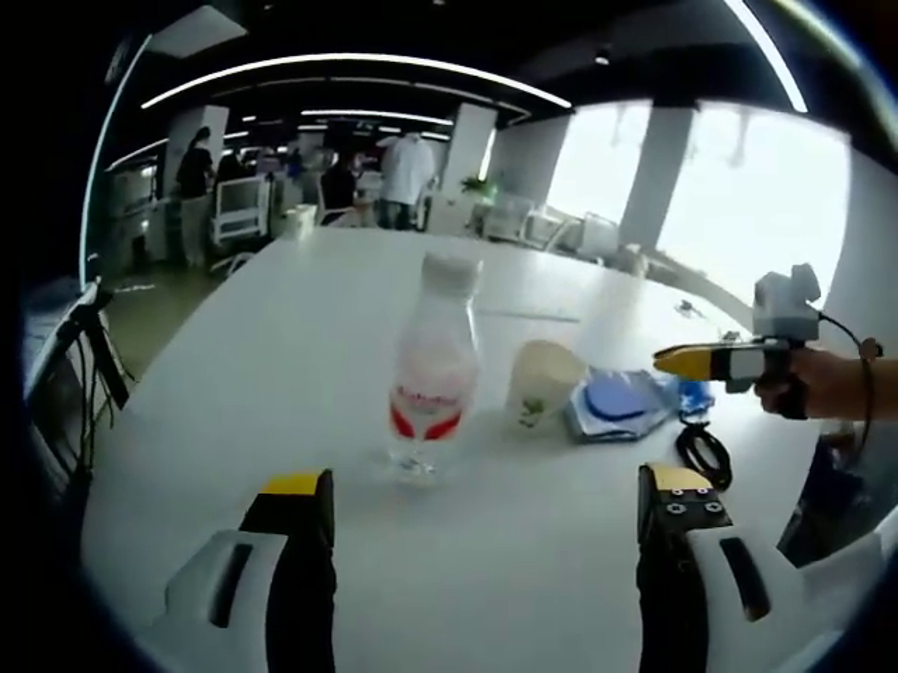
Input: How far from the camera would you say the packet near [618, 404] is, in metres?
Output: Roughly 0.352 m.
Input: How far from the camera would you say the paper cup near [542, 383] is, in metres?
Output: Roughly 0.253 m.
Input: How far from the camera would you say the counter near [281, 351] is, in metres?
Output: Roughly 0.311 m.
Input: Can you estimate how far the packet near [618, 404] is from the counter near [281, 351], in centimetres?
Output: Best guess: 43.3 cm.
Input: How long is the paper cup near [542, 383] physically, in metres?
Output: Roughly 0.093 m at its longest.
